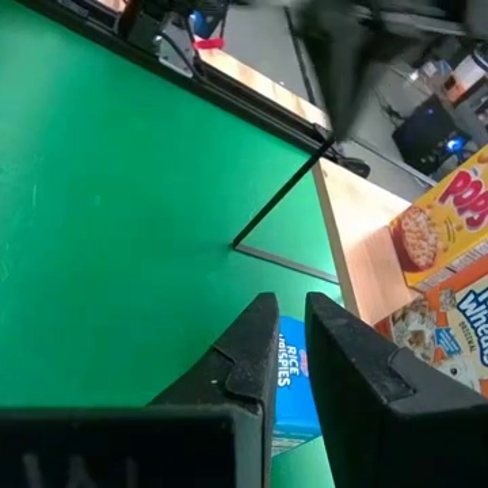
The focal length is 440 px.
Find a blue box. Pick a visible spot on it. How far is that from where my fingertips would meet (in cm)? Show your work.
Where the fingertips would meet: pixel (297, 316), depth: about 10.9 cm
Blue box: pixel (294, 395), depth: about 25.5 cm
Forward = object depth - fingertip depth = 25.5 - 10.9 = 14.6 cm
Right of the fingertips: about 1.3 cm
Down from the fingertips: about 7.1 cm
Straight-line distance = sqrt(forward^2 + right^2 + down^2) = sqrt(14.6^2 + 1.3^2 + 7.1^2) = 16.3 cm
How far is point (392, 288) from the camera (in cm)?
34.2
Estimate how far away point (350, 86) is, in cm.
28.2
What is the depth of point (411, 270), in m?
0.36
